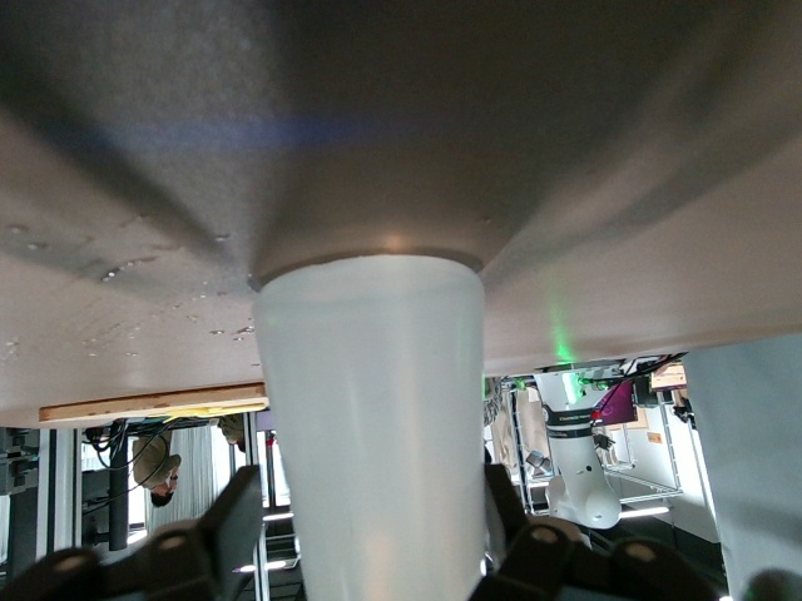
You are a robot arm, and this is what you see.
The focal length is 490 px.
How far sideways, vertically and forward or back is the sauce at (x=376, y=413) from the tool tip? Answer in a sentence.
For the tool tip to get to the sauce at (x=376, y=413), move it 4 millimetres right, 37 millimetres up and 41 millimetres back.
